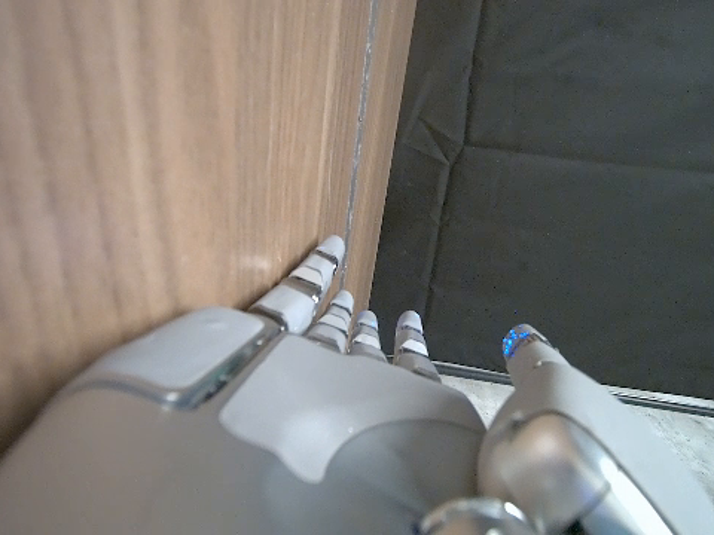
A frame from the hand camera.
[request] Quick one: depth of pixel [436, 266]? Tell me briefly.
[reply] The distance from the camera to pixel [436, 266] is 56.5 cm.
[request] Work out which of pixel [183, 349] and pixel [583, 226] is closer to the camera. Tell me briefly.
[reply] Of pixel [583, 226] and pixel [183, 349], the one nearer the lens is pixel [183, 349].
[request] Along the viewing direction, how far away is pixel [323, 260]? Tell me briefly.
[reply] The distance between the lens and pixel [323, 260] is 14.5 cm.
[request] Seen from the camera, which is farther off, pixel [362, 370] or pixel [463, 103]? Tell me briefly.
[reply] Of pixel [362, 370] and pixel [463, 103], the one farther from the camera is pixel [463, 103].
